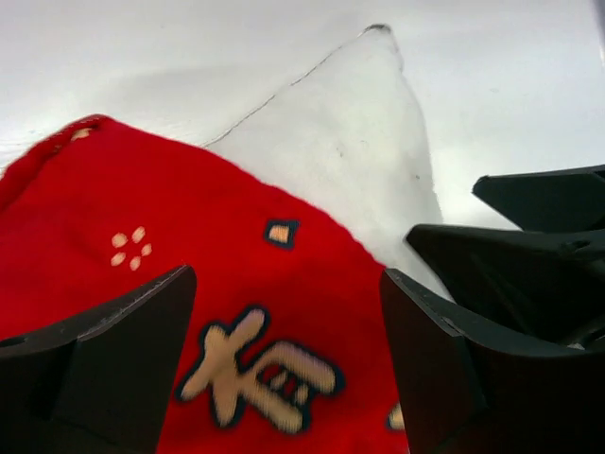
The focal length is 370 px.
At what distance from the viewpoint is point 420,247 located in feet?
0.611

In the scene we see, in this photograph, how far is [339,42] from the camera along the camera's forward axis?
0.394 metres

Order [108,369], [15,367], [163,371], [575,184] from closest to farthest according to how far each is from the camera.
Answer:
1. [15,367]
2. [108,369]
3. [163,371]
4. [575,184]

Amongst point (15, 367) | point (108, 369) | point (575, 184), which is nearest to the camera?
point (15, 367)

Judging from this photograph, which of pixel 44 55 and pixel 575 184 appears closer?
pixel 575 184

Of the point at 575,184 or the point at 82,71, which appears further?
the point at 82,71

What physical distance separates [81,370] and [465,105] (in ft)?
1.529

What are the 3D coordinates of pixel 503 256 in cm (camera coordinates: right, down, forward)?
(8.6, 1.0, 15.4)

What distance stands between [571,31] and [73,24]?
1.893ft

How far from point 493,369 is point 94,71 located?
39.6cm

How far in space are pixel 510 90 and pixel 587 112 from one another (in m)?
0.122

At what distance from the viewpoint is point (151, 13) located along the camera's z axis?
35.0 cm

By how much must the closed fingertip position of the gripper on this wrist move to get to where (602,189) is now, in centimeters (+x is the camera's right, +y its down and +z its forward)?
(17.0, -4.0, 4.8)

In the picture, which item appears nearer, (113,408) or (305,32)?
(113,408)

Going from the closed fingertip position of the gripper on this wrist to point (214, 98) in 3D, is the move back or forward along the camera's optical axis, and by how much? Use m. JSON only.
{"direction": "forward", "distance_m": 0.215}

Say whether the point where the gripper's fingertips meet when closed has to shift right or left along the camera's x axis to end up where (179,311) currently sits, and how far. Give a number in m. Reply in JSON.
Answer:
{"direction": "left", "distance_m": 0.037}

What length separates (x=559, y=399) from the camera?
50 mm

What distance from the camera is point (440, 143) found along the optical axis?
0.424 meters

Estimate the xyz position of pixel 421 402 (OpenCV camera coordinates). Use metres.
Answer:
(0.033, 0.045, 0.098)

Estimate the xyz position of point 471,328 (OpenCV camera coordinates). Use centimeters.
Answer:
(3.9, 2.2, 8.3)

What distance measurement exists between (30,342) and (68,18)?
1.233 feet

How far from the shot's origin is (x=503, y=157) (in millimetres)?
444

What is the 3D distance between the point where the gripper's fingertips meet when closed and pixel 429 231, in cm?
7.7

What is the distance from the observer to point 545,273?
142 mm

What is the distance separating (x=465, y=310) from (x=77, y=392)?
0.303 ft

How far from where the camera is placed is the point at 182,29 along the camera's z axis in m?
0.357

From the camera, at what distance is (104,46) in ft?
1.119
